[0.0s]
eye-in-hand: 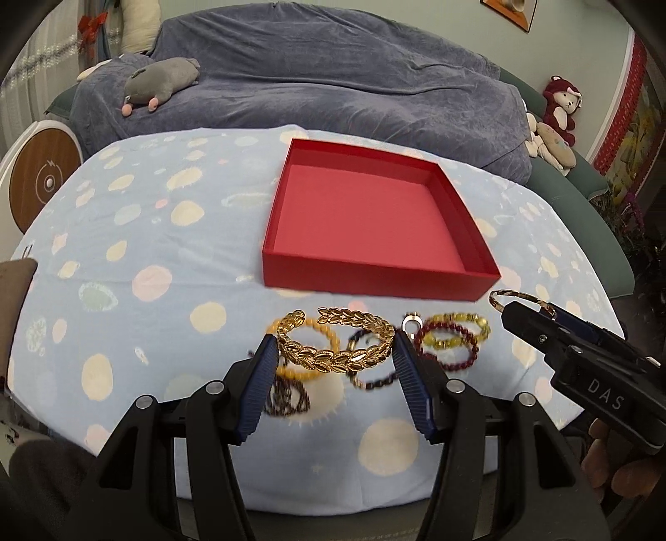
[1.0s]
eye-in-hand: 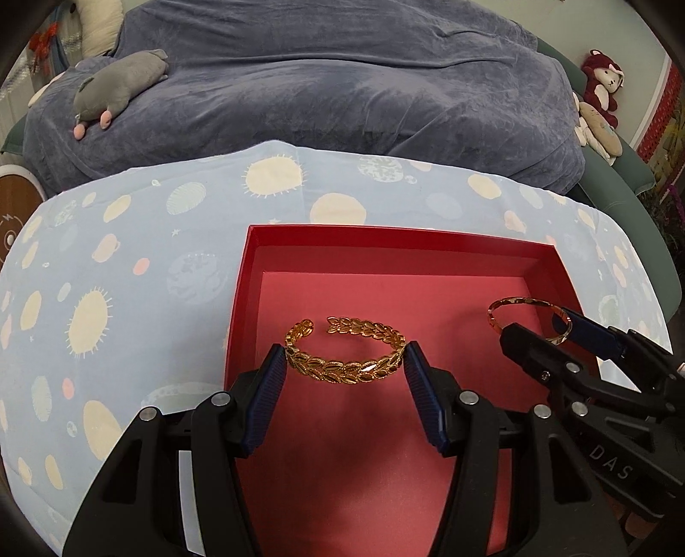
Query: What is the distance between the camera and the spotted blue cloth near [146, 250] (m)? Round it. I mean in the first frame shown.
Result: 0.24 m
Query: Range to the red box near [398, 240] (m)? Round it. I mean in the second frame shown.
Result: 0.17 m
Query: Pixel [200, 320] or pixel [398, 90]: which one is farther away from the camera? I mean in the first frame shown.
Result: Pixel [398, 90]
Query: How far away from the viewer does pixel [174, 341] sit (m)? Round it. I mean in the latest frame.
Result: 0.15 m
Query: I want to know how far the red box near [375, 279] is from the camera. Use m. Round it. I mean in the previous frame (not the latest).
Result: 0.23 m
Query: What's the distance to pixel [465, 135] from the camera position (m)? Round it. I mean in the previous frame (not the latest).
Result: 0.92 m
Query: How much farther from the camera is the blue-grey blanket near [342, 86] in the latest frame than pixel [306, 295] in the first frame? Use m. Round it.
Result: 0.33 m
